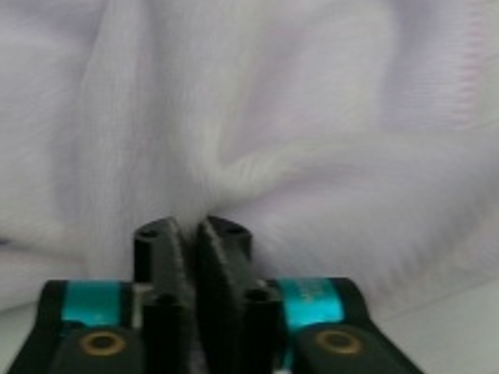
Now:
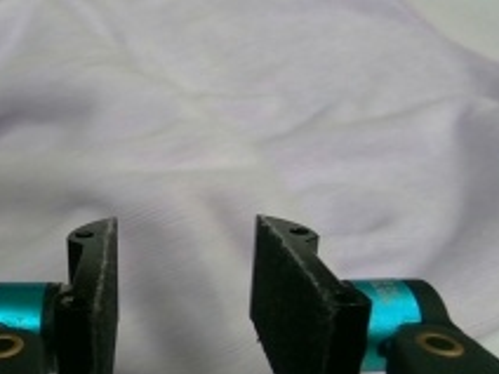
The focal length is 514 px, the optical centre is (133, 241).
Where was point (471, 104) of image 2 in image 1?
out of view
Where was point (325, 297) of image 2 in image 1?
on the gripper
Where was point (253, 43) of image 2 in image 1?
out of view
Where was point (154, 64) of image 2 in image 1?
out of view
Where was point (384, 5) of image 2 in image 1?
out of view
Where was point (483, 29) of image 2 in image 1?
out of view
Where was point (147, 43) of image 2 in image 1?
out of view
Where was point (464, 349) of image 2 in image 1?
on the gripper
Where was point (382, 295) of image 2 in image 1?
on the gripper
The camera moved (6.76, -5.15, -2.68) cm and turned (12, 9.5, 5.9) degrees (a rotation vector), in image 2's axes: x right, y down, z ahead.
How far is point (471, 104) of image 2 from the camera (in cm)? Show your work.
Same point in image 1: out of view, so can't triangulate
Estimated depth ≈ 24.0 cm
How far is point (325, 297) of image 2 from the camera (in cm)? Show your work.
Same point in image 1: it moves with the camera, so can't triangulate
Estimated depth ≈ 7.6 cm
